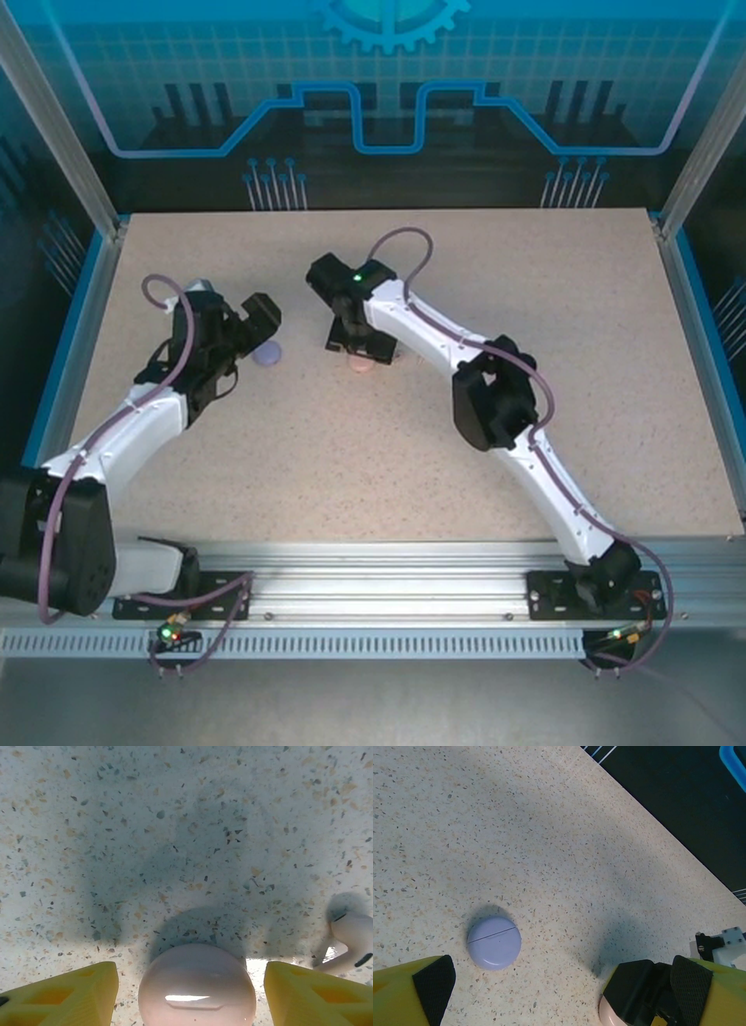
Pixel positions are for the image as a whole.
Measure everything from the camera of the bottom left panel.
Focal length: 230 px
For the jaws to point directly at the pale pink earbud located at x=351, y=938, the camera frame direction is up.
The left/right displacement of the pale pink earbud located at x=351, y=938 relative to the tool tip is 2.5 inches to the right.
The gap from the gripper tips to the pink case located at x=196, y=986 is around 0.3 inches.
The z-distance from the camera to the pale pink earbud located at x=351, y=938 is 3.4 inches.
